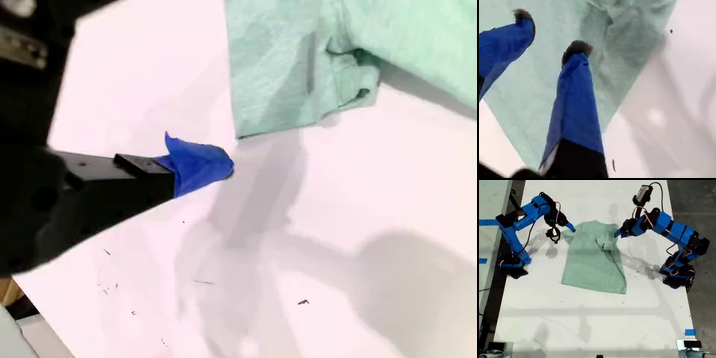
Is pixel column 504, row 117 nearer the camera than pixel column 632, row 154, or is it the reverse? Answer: pixel column 632, row 154
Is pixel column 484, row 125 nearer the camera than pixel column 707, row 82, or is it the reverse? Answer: pixel column 707, row 82
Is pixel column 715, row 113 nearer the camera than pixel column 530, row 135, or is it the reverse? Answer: pixel column 715, row 113
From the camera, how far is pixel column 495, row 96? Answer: roughly 341 mm
